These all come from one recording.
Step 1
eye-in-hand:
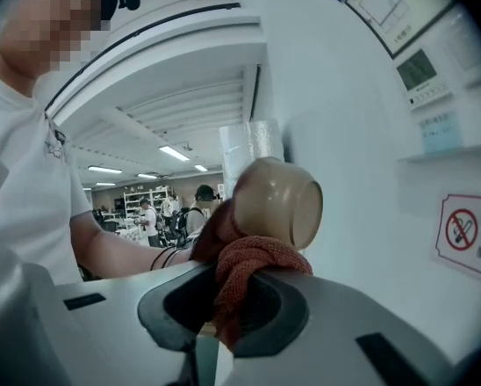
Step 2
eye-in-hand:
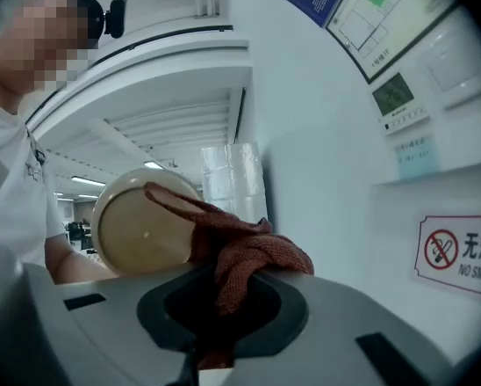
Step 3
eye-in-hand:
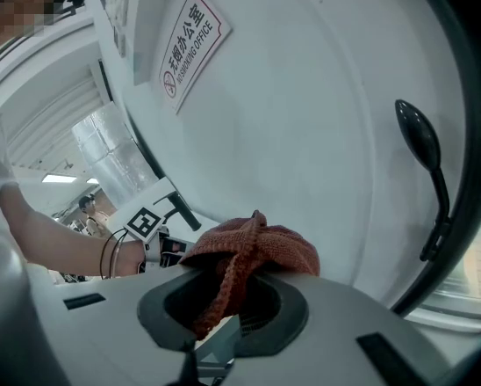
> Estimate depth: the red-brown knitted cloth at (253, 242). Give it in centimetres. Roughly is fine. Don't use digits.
nine centimetres
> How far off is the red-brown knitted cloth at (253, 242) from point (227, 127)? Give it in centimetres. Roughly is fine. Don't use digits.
nineteen centimetres
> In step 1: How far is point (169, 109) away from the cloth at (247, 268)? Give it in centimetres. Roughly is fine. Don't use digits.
two hundred thirty-eight centimetres
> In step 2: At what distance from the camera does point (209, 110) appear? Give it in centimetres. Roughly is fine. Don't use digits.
one hundred sixty-seven centimetres
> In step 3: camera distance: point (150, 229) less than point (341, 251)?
no
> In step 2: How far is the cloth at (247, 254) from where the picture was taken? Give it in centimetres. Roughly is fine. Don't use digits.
eight centimetres
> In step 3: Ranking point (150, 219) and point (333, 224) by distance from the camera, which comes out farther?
point (150, 219)
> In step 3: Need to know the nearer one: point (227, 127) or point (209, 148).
point (227, 127)
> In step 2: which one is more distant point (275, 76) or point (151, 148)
point (151, 148)
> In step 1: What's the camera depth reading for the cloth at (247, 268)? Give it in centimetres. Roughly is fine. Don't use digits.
eight centimetres
